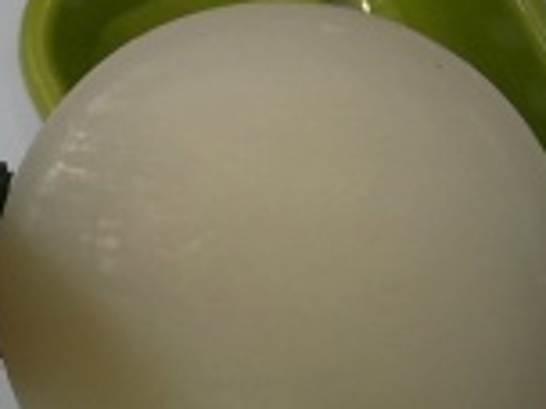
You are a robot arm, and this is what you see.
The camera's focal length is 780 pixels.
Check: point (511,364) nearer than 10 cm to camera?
Yes

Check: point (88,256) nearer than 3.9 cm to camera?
No

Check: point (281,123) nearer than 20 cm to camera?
Yes

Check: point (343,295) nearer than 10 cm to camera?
Yes

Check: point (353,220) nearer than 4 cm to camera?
No

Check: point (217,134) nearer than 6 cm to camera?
No

